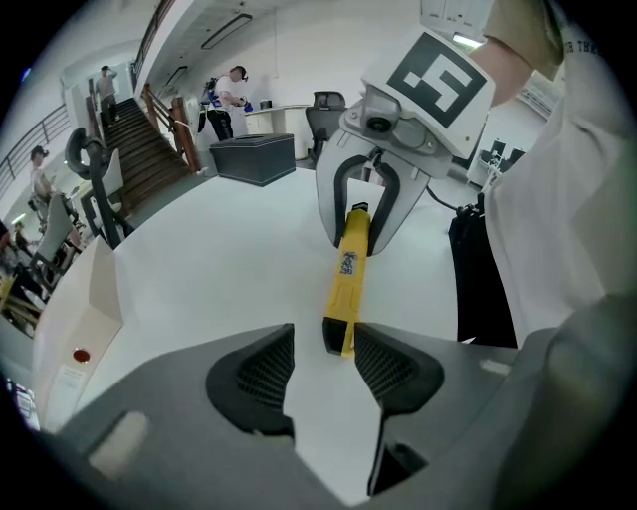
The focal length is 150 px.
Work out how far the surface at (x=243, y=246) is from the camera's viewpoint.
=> 19.0 centimetres
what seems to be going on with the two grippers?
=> passing an object between them
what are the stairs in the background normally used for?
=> they're for walking up or down between floors.
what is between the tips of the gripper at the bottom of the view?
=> one end of a yellow tool
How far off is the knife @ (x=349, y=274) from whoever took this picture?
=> 13.3 centimetres
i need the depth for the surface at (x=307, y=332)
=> 12.1 centimetres
